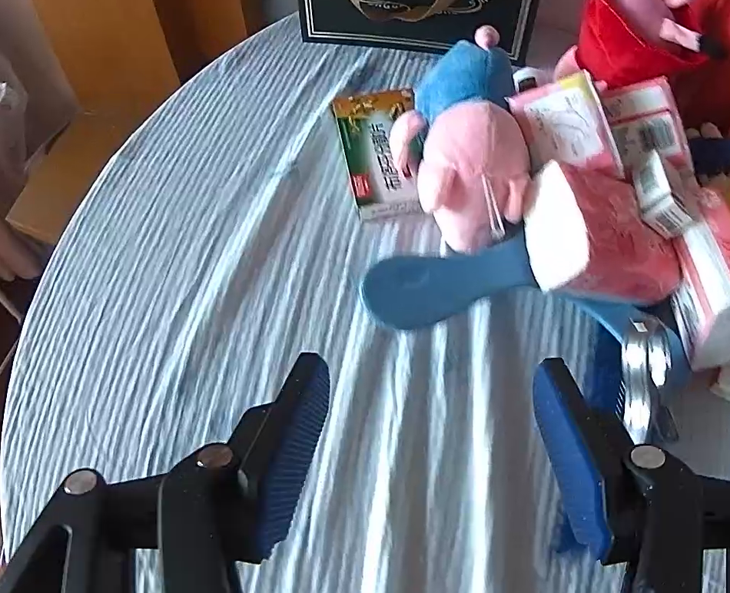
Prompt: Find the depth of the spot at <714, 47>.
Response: 25.7 centimetres.

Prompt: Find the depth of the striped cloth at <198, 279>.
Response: 37.8 centimetres.

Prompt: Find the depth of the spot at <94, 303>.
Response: 37.3 centimetres.

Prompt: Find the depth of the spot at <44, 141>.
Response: 95.3 centimetres.

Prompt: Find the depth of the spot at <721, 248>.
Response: 25.5 centimetres.

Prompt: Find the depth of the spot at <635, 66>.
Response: 30.1 centimetres.

